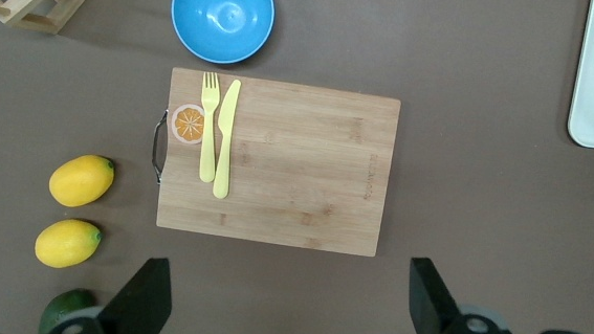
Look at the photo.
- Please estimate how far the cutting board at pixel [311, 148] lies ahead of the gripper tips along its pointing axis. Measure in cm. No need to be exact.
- 42 cm
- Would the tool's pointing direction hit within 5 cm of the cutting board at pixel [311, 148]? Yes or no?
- Yes
